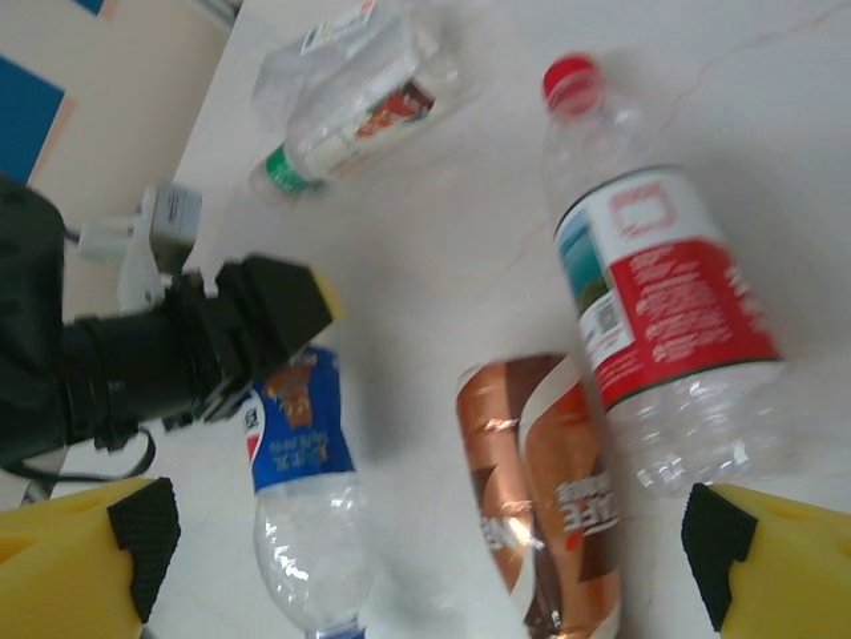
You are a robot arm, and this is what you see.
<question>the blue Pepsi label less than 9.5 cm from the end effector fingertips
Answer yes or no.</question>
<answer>No.</answer>
